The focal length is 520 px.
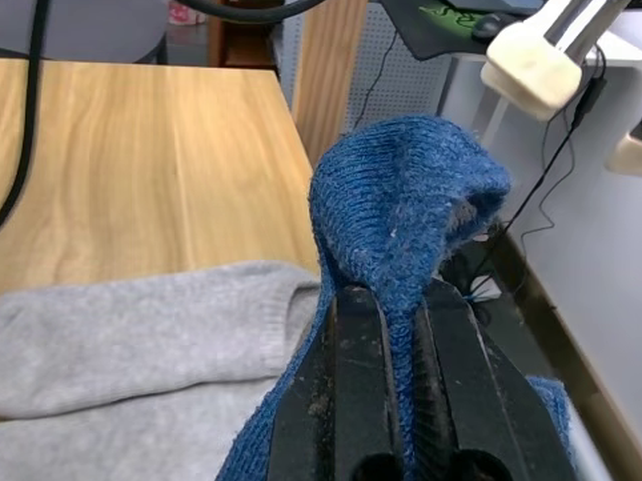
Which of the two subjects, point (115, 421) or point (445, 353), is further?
point (115, 421)

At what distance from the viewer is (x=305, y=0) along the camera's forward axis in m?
0.22

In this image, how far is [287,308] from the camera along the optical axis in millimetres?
279

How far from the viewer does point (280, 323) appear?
0.899 feet

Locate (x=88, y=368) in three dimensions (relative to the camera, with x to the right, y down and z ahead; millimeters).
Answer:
(-108, 60, 247)

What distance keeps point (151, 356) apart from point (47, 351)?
0.05 m

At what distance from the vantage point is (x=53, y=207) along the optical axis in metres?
0.34

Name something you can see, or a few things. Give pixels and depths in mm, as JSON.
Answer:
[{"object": "blue sock", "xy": [408, 205], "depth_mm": 95}]

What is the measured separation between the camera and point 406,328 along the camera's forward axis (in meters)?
0.09

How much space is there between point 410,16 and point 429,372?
844 mm

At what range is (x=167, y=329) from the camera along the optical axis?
0.892ft

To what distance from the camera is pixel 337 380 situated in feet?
0.22

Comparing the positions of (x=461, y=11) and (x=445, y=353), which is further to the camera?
(x=461, y=11)

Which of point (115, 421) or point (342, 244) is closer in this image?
point (342, 244)

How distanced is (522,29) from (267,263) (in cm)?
22.3

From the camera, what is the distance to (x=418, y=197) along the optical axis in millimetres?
94

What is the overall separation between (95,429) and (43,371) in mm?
37

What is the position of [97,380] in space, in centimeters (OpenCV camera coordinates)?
(-10.2, 6.4, 24.3)
